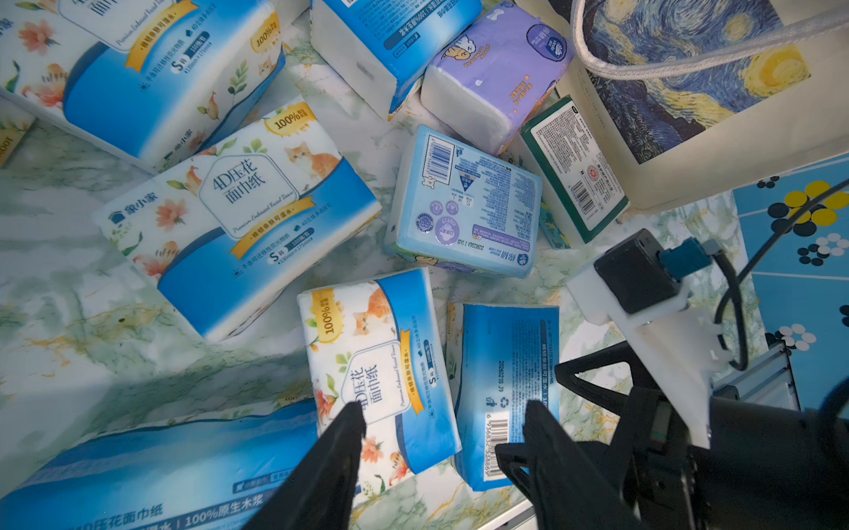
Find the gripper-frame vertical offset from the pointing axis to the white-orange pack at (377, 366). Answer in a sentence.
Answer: Go 2.8 inches down.
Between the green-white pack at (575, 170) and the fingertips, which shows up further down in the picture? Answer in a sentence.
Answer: The fingertips are further down in the picture.
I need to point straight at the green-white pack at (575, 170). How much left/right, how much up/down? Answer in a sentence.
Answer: Go 5.8 inches right and 0.6 inches up.
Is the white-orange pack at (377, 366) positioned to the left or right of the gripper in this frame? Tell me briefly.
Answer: Left, that's it.
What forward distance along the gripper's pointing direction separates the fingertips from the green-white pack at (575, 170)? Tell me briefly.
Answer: Something like 10.3 inches.
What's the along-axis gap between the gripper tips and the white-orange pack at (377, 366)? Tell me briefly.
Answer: Around 3.3 inches to go.
